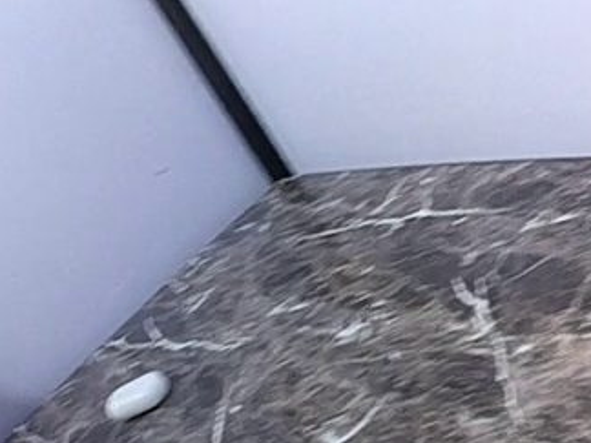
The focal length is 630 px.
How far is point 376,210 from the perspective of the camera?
660 mm

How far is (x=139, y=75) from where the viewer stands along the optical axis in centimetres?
86.1

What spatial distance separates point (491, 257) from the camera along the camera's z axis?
47.1 centimetres

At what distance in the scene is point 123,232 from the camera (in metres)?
0.85

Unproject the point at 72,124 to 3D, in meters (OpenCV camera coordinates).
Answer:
(-0.301, -0.134, 0.805)

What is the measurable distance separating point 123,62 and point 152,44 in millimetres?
54

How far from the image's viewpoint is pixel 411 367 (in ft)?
1.36

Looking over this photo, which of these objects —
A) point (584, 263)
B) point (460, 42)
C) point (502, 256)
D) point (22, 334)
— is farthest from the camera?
point (22, 334)

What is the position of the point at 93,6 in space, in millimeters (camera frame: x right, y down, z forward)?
(-283, -306, 820)

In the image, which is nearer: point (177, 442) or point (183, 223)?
point (177, 442)

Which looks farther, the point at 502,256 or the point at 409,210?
the point at 409,210

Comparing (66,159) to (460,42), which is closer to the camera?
(460,42)

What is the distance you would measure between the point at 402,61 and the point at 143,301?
0.48m

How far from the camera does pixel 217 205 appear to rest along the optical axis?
93.0 cm

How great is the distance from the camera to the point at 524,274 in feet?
1.42

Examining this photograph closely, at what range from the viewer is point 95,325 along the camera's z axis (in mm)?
818

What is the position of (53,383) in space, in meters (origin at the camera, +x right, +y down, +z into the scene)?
(-0.329, 0.212, 0.782)

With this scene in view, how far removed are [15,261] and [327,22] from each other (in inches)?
19.28

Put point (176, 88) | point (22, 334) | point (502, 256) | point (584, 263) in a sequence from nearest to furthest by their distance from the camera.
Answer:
point (584, 263) → point (502, 256) → point (22, 334) → point (176, 88)

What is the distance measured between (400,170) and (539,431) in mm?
444

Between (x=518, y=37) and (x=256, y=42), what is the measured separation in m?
0.39

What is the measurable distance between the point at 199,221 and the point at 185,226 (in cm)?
2.5

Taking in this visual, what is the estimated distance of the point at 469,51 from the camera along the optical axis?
579 millimetres
